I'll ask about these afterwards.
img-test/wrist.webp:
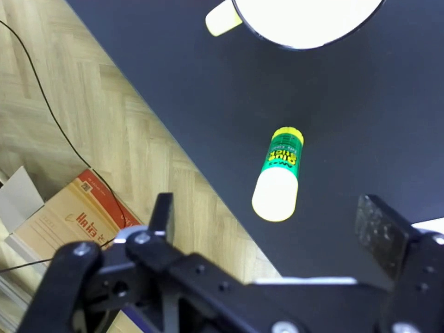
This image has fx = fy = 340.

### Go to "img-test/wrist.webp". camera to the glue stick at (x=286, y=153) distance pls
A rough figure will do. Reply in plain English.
The glue stick at (x=286, y=153) has a depth from the camera of 282 mm.

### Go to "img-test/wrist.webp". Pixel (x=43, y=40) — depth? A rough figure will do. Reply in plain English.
Relative to the camera, pixel (x=43, y=40) sits at a depth of 1163 mm.

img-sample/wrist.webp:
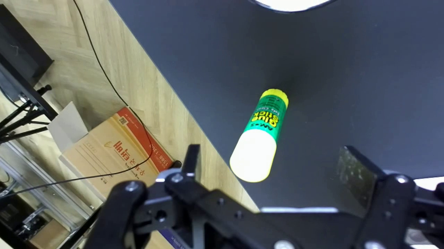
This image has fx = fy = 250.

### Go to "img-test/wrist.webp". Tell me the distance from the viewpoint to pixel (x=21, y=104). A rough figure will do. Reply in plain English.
Pixel (x=21, y=104) lies at roughly 1329 mm from the camera.

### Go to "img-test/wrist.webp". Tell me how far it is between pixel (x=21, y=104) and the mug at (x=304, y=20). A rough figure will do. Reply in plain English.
The 3D distance between pixel (x=21, y=104) and the mug at (x=304, y=20) comes to 1422 mm.

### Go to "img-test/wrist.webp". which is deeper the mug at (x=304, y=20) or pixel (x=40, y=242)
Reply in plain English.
When the mug at (x=304, y=20) and pixel (x=40, y=242) are compared by camera distance, the farther is pixel (x=40, y=242).

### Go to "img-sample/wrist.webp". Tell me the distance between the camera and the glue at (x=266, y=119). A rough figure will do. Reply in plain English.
The distance between the lens and the glue at (x=266, y=119) is 214 mm.

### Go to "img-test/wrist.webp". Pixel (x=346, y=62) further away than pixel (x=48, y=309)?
yes

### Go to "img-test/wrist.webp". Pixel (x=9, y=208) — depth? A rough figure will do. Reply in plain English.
The estimated depth of pixel (x=9, y=208) from the camera is 1246 mm.

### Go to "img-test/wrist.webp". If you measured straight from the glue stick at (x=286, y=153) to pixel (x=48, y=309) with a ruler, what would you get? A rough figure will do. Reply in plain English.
The direct distance between the glue stick at (x=286, y=153) and pixel (x=48, y=309) works out to 228 mm.

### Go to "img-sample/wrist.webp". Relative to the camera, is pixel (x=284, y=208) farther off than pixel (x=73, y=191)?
no

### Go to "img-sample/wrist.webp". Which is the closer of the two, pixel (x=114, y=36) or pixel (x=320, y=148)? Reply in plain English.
In the comparison between pixel (x=114, y=36) and pixel (x=320, y=148), the closer to the camera is pixel (x=320, y=148).

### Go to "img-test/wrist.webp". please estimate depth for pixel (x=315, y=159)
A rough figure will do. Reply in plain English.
By my estimate, pixel (x=315, y=159) is 340 mm from the camera.

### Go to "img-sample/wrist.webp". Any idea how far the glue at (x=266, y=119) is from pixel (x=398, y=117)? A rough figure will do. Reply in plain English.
The distance separating the glue at (x=266, y=119) and pixel (x=398, y=117) is roughly 133 mm.

